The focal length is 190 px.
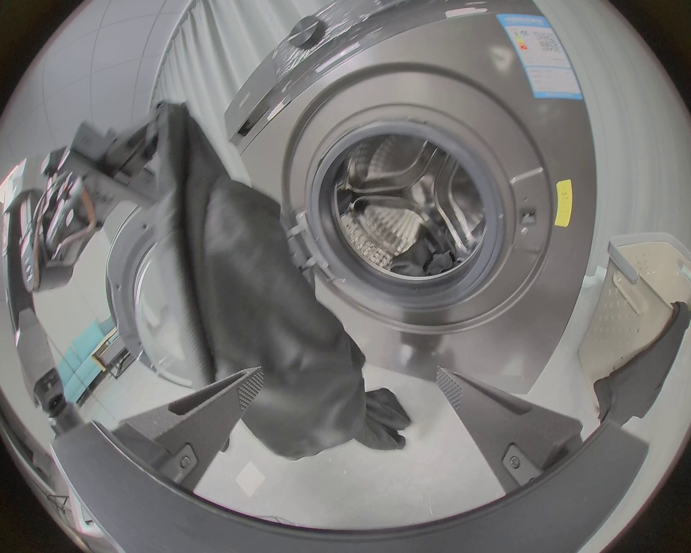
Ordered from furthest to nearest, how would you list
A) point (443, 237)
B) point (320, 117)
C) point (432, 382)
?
point (443, 237) > point (432, 382) > point (320, 117)

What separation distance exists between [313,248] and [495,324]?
0.384 m

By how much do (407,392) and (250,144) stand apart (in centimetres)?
72.1

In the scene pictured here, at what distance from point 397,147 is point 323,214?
1.031 feet

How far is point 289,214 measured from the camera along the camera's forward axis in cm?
38.2

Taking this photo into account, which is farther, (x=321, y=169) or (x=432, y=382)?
(x=432, y=382)

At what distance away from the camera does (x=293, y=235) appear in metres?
0.369

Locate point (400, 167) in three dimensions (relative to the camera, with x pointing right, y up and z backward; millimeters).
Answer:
(153, 304, -466)

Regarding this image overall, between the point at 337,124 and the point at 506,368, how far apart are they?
0.553 metres

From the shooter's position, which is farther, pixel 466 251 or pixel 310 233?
pixel 466 251

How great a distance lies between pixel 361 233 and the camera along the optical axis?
2.129 feet

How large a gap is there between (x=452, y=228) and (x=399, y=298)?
29.1 cm

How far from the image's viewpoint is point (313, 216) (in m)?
0.348

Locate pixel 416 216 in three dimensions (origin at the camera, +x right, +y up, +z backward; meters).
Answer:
(0.213, 0.180, -0.529)

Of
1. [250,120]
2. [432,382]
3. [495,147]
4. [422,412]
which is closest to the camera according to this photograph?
[495,147]

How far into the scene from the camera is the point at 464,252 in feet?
1.656

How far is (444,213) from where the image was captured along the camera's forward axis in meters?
0.469

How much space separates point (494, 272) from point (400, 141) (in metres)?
0.424

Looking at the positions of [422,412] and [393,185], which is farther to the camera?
[393,185]

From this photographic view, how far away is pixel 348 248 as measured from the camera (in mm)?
433

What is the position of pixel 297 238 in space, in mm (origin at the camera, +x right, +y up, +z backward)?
(-99, 77, -373)

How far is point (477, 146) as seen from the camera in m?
0.161

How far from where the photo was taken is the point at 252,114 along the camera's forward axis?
256mm
